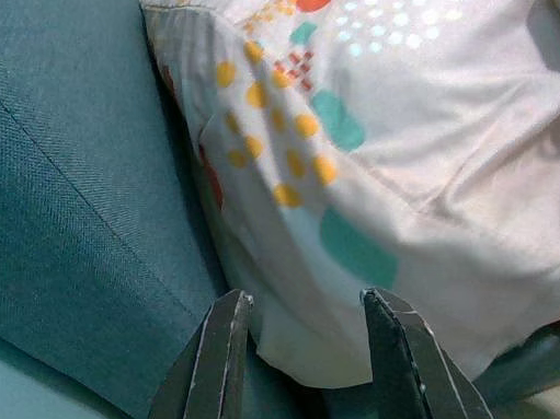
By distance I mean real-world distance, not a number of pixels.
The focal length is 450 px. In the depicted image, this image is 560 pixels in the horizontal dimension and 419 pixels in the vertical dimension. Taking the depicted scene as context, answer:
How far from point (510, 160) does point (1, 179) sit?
239 mm

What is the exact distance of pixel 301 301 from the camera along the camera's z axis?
29.0cm

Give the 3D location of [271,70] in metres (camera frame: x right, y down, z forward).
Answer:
(-0.005, -0.080, 0.259)

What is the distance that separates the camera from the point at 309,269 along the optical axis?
26.0 centimetres

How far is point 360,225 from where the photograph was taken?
0.228 metres

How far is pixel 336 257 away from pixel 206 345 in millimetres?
169

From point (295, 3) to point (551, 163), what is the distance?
0.598 ft

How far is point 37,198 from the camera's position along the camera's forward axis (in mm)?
177

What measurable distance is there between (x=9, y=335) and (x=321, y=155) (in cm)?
18.0

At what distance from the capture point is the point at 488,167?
0.745ft

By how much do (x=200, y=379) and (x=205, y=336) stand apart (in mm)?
12

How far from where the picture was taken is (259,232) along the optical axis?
28.6 centimetres

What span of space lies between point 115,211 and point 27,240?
4.2 cm

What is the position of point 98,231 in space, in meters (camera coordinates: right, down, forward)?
(-0.082, 0.010, 0.200)

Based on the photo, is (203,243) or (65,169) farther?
(203,243)

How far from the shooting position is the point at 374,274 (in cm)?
23.9

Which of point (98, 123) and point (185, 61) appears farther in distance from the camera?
point (185, 61)

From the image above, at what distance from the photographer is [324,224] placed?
24.4 centimetres

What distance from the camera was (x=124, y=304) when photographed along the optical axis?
0.224m

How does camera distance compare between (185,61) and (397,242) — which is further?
(185,61)

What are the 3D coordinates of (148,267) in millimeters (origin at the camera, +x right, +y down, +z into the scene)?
(-68, 30, 229)
